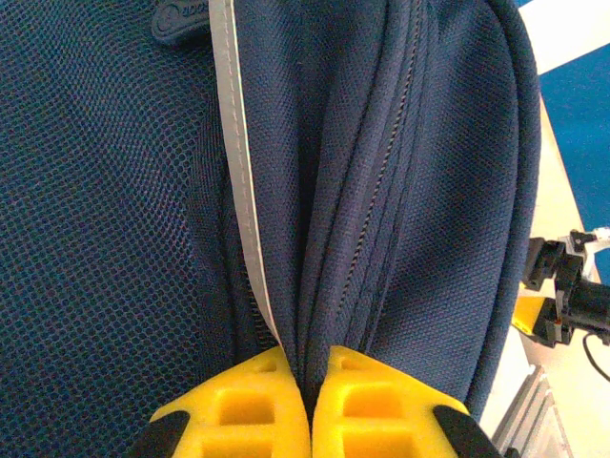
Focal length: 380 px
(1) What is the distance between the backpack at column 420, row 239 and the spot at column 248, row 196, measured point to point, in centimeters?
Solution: about 5.2 cm
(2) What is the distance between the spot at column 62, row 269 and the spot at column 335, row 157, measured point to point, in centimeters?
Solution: about 9.9 cm
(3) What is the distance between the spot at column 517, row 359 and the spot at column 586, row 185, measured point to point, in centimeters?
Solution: about 30.4 cm
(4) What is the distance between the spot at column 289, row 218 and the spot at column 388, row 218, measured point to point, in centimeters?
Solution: about 2.6 cm
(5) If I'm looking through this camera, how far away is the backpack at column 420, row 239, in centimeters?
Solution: about 10.8 cm
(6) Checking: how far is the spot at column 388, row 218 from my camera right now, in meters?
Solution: about 0.097 m
